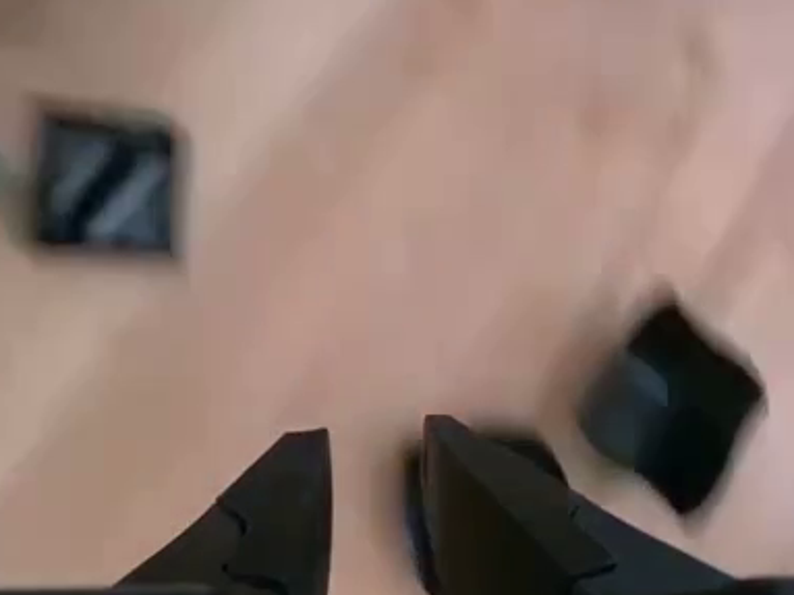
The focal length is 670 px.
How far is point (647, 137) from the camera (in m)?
0.374
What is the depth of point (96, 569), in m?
0.279
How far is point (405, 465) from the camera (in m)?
0.319
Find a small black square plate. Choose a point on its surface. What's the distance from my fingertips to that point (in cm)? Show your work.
Where the fingertips would meet: pixel (370, 439), depth ≈ 11.0 cm
Small black square plate: pixel (106, 152), depth ≈ 29.0 cm
Ahead = object depth - fingertip depth = 29.0 - 11.0 = 18.0 cm
Right of the fingertips ≈ -9.7 cm
Down from the fingertips ≈ -9.2 cm
Total distance = √(ahead² + right² + down²) = √(18.0² + (-9.7)² + (-9.2)²) = 22.4 cm
